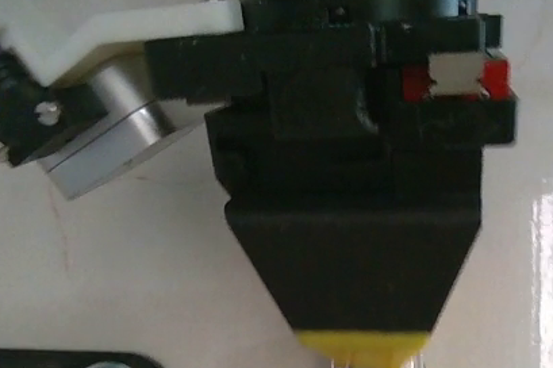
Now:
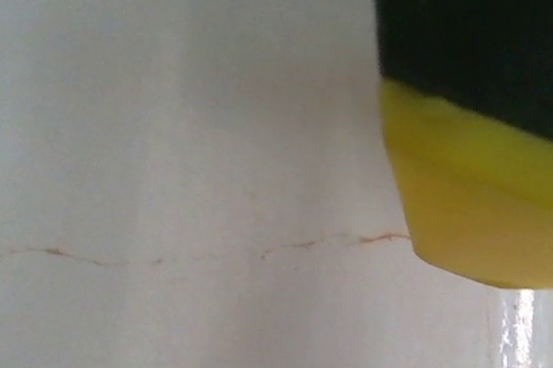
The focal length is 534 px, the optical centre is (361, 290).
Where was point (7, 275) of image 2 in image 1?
[115, 191]
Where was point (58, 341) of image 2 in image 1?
[144, 227]
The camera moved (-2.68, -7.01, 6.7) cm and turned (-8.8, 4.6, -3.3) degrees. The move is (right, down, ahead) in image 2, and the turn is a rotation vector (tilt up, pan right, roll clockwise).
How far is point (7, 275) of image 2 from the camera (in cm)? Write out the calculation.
Match in image 1: (115, 191)
Lens distortion: small
Without the rotation = (115, 191) rotated by (8.8, -4.6, 3.3) degrees = (57, 80)
Parallax in y = 80 - 275 = -195 px
Pixels from centre = 80 - 290 = -210 px
Depth = (focal length · move down - pixels from centre · move ahead) / parallax = (534 · (-7.01) - (-210) · 6.7) / (-195) = (-3743.34 - (-1407)) / (-195) = -2336.34 / (-195) = 12.0 cm
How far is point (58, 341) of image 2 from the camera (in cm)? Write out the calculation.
Match in image 1: (144, 227)
Lens distortion: small
Without the rotation = (144, 227) rotated by (8.8, -4.6, 3.3) degrees = (91, 123)
Parallax in y = 123 - 341 = -218 px
Pixels from centre = 123 - 290 = -167 px
Depth = (focal length · move down - pixels from centre · move ahead) / parallax = (534 · (-7.01) - (-167) · 6.7) / (-218) = (-3743.34 - (-1118.9)) / (-218) = -2624.44 / (-218) = 12.0 cm
